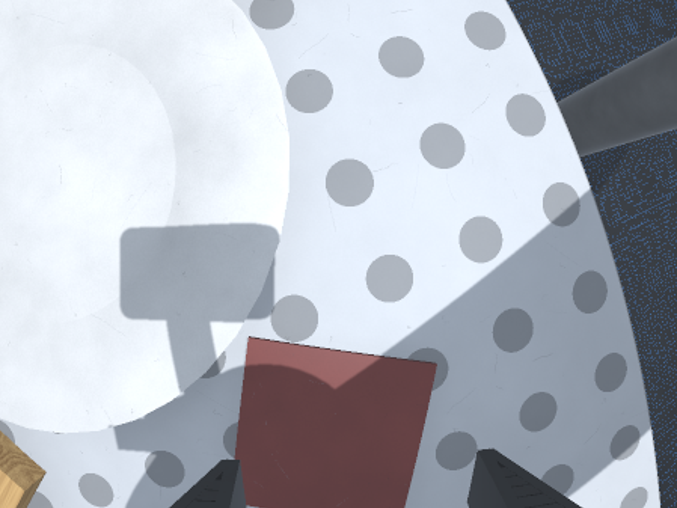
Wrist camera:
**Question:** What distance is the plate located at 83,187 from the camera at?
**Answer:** 0.194 meters

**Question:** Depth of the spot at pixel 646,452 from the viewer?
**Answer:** 0.212 meters

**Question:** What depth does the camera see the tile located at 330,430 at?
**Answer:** 0.202 meters

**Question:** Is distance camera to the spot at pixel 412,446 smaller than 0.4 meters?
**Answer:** Yes

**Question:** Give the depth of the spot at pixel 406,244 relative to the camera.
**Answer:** 0.203 meters

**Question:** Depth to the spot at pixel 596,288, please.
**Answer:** 0.207 meters

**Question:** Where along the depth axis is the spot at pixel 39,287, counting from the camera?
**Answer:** 0.194 meters

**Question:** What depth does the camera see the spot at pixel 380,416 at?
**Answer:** 0.202 meters

